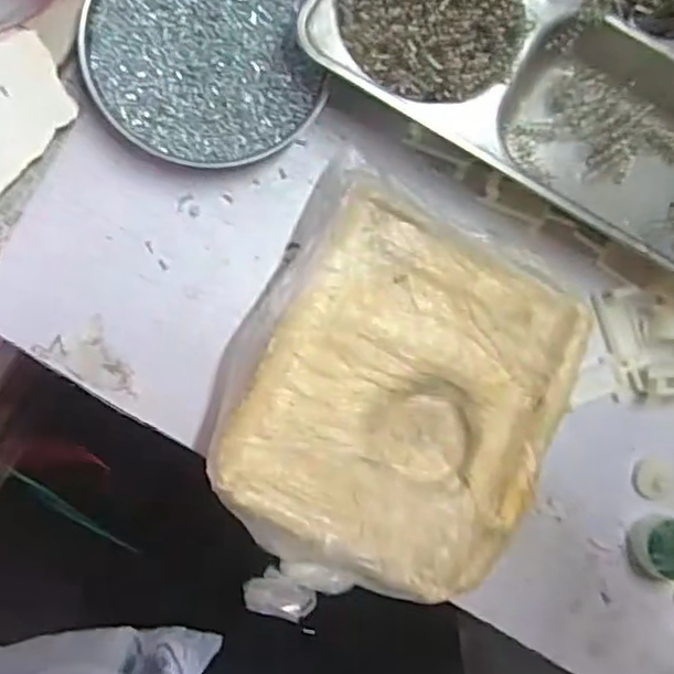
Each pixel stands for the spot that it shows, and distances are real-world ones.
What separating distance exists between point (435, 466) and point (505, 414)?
0.151 ft

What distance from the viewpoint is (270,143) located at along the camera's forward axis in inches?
15.09

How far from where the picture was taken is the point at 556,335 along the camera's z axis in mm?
384

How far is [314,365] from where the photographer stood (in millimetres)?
363

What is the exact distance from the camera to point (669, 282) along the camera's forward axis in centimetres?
42.3

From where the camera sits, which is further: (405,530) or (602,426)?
(602,426)

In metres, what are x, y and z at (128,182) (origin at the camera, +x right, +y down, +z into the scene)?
(-0.117, -0.087, 0.374)

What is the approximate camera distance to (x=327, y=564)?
35.3cm

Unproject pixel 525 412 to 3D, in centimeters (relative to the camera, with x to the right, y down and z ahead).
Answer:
(9.4, 3.8, 37.6)

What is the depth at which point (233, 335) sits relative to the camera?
0.381 metres

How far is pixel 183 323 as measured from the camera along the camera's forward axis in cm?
37.8

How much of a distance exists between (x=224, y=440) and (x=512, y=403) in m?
0.151

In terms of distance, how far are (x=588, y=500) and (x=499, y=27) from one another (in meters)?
0.261

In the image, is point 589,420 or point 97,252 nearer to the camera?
point 97,252

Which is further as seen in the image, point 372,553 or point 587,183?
point 587,183

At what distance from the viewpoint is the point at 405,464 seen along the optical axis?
38.2cm

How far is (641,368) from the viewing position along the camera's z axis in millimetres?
420

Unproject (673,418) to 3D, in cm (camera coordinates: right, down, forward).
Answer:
(18.8, 4.6, 42.9)

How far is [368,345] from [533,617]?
0.573 feet

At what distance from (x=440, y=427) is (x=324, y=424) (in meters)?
0.067

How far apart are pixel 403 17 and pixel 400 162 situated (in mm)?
77
